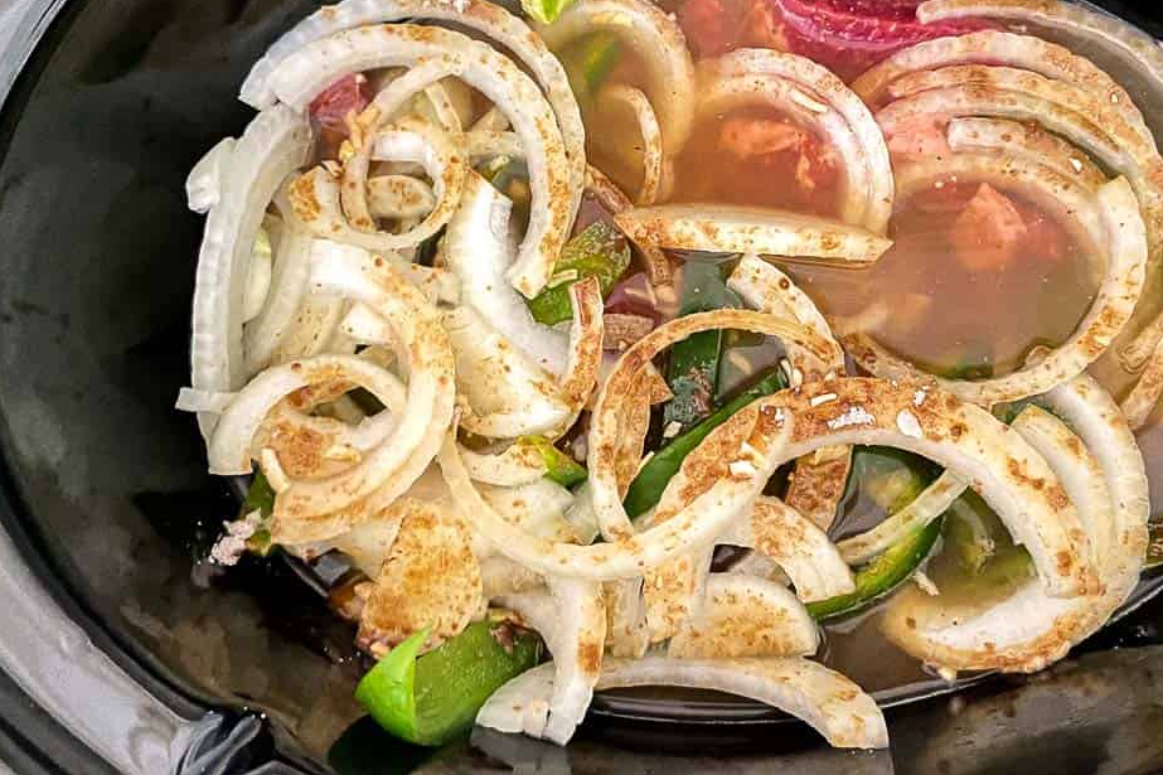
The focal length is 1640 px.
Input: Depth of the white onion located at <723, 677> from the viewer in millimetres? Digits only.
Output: 303
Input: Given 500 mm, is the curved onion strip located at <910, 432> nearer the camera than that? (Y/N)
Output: Y
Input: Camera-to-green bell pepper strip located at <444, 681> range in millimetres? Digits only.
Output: 288
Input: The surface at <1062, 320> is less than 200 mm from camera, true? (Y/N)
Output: N
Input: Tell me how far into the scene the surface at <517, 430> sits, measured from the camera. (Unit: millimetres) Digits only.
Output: 307
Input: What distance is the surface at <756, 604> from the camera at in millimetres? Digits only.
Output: 306
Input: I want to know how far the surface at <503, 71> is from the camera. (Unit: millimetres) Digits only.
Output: 309
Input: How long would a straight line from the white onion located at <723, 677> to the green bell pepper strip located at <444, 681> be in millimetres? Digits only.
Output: 52
